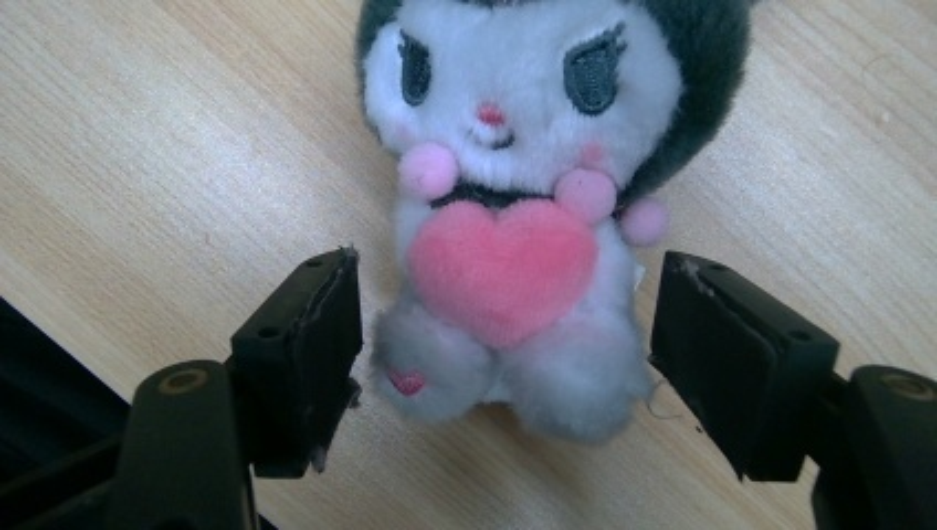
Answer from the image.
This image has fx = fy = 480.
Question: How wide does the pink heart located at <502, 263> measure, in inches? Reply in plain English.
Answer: About 1.1 in, judging by the image.

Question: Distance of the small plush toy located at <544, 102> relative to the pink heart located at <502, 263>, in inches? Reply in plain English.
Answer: It comes to 1.1 in.

